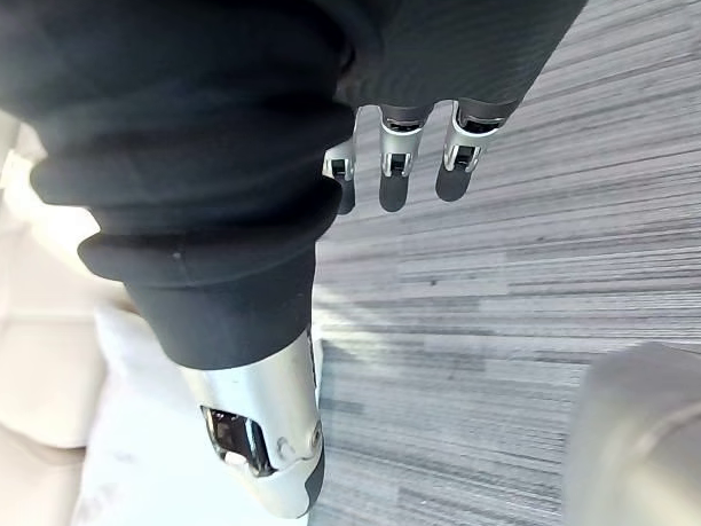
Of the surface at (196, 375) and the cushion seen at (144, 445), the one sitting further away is the cushion seen at (144, 445).
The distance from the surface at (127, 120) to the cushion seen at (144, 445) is 0.577 m.
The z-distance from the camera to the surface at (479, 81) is 0.078 m.
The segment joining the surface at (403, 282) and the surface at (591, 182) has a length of 0.345 m.
